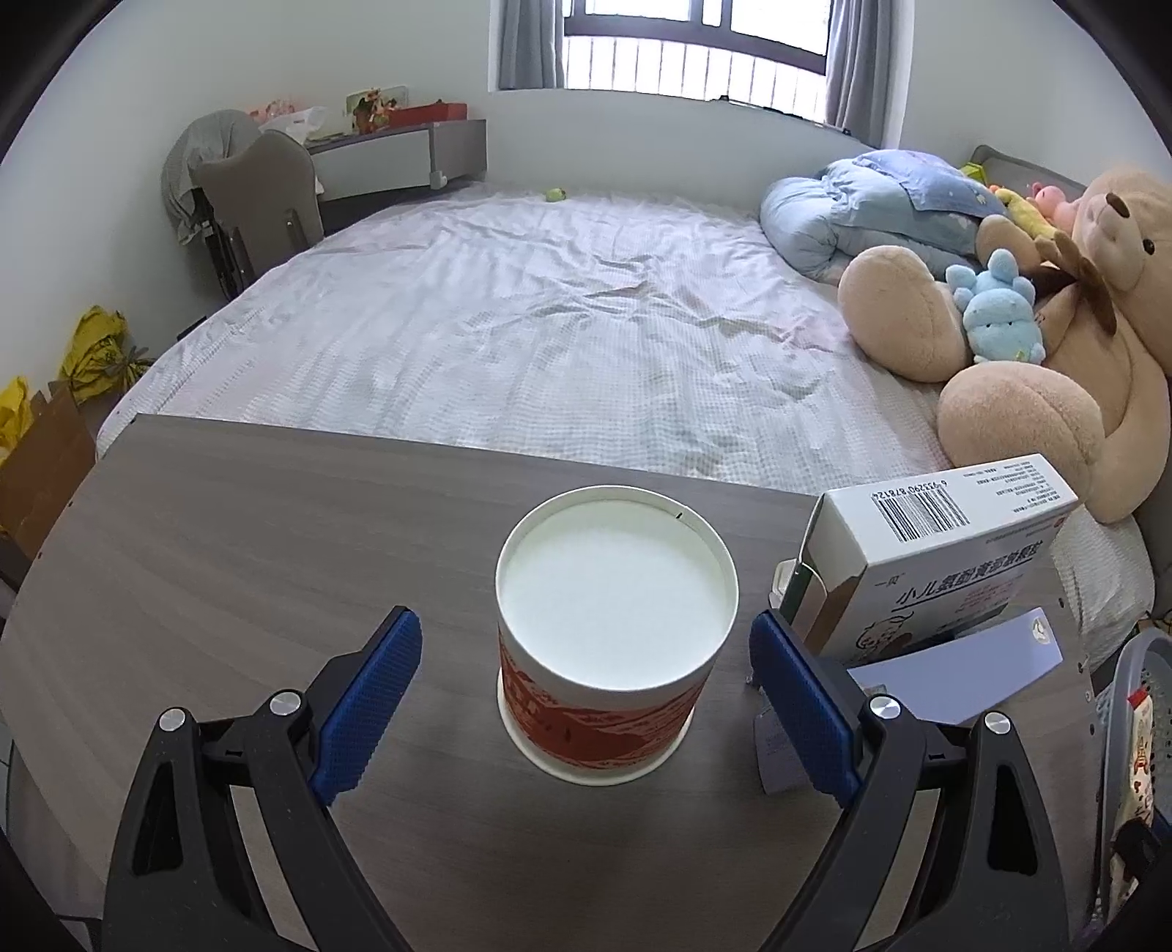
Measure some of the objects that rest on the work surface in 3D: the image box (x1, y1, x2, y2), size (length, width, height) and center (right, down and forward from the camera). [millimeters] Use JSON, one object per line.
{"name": "red and white paper cup", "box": [496, 486, 738, 786], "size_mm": [65, 55, 74], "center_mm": [5, 54, 121]}

